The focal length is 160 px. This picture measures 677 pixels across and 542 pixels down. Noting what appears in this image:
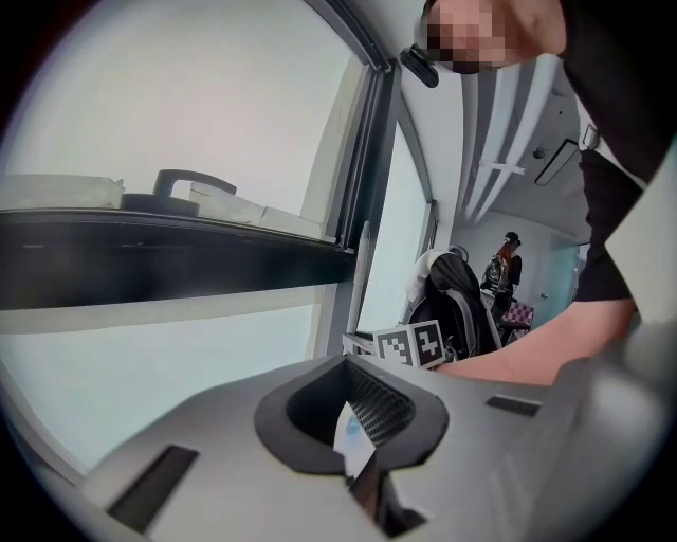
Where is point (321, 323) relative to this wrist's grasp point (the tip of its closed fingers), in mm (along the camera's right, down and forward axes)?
(-71, 115, 402)

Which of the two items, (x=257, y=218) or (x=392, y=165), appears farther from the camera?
(x=392, y=165)

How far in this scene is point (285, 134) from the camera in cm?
27.2

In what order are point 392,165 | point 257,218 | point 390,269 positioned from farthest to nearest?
point 390,269, point 392,165, point 257,218

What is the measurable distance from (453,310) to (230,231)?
747 mm

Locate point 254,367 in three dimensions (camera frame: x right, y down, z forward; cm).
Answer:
(-21.5, 24.0, 33.9)

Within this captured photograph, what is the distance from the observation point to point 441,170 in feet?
3.566

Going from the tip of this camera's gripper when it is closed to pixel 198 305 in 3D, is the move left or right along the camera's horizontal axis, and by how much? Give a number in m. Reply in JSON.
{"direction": "left", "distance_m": 0.249}

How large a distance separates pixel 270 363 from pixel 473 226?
374.8cm

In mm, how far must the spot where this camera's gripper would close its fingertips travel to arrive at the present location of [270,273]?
215

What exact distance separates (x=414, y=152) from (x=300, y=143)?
1.047 m

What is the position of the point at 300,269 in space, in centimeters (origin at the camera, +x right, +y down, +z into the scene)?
(-8.2, -0.6, 32.8)

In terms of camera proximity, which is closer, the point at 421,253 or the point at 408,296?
the point at 408,296

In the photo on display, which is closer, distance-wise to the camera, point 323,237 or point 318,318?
point 323,237

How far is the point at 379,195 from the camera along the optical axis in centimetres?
42.8

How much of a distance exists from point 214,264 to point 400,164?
1.036m

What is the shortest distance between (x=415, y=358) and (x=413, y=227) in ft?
4.620

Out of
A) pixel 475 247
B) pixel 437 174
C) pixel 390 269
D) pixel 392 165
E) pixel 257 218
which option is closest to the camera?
pixel 257 218

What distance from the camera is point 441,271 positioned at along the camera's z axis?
1.798 ft

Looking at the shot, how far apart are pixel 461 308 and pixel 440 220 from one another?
2.492 metres

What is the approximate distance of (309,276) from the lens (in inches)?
13.94

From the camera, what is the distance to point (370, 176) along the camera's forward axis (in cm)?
40.5

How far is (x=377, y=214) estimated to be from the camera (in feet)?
1.447

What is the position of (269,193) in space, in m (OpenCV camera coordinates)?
(-0.145, -0.163, 0.293)

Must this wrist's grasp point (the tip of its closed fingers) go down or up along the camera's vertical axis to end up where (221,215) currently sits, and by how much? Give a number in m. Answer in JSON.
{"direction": "up", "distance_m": 0.148}

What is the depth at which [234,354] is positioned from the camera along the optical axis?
29.0 cm

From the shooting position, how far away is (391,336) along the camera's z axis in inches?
7.83
